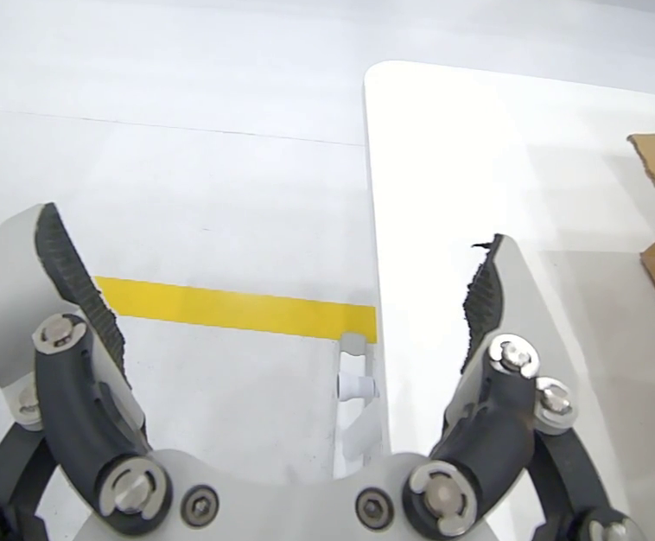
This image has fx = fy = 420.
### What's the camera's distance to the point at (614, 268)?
The point at (614, 268) sits about 35.2 cm away.

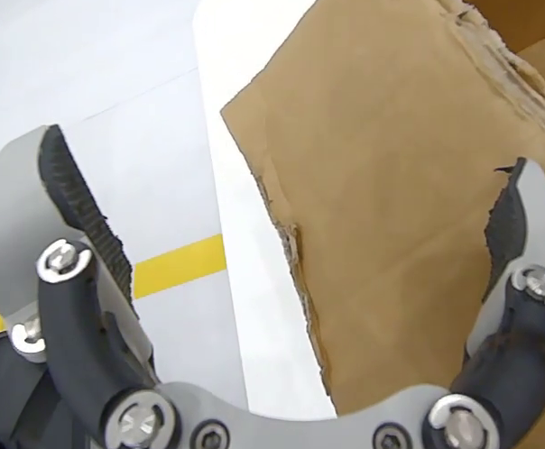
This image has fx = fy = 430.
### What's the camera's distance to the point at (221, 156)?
The point at (221, 156) sits about 36.2 cm away.

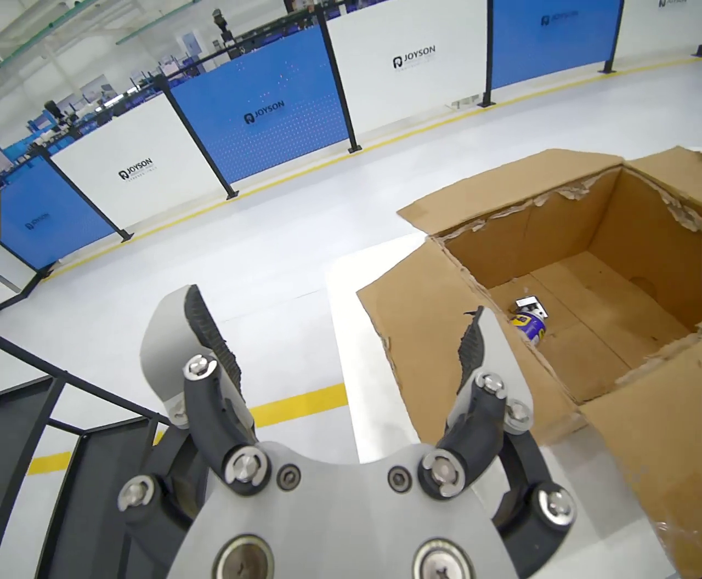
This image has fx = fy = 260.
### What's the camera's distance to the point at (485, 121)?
The point at (485, 121) sits about 230.1 cm away.

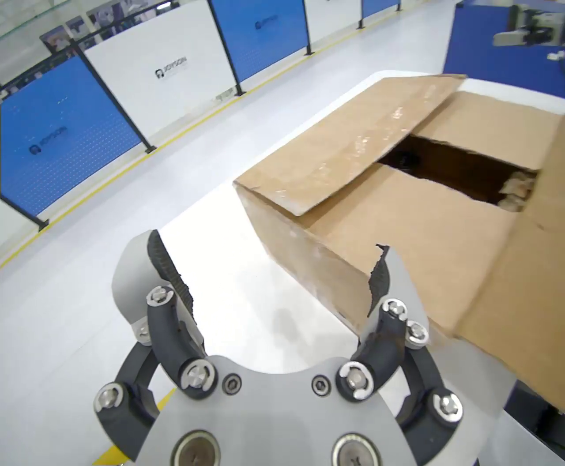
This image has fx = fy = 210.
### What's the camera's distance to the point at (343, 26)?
The point at (343, 26) sits about 319.9 cm away.

